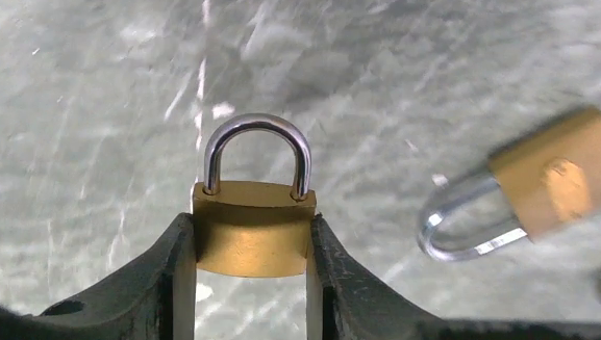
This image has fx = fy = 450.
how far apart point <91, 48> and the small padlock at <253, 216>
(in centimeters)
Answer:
About 8.4 cm apart.
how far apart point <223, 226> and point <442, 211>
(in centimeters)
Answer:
About 14.5 cm apart.
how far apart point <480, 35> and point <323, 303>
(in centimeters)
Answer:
About 13.1 cm apart.
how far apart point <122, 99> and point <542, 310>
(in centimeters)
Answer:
About 32.1 cm apart.
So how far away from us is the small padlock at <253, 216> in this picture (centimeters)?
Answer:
13.2 cm from the camera.
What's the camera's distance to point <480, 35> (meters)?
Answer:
0.175 m.
